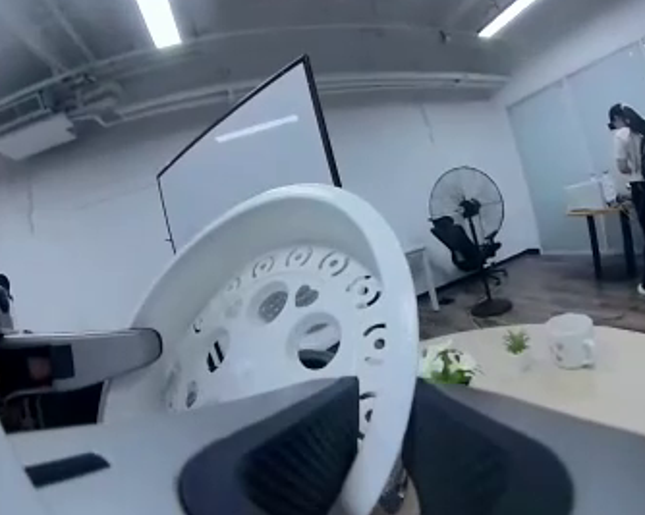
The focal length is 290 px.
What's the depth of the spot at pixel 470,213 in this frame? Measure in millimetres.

2424 millimetres

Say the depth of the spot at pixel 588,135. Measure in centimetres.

241.6 centimetres

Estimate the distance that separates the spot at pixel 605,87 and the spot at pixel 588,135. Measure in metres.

0.632 metres

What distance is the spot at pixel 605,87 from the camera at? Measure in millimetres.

1987 millimetres

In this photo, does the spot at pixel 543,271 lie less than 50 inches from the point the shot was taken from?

No

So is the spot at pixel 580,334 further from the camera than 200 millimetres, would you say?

Yes

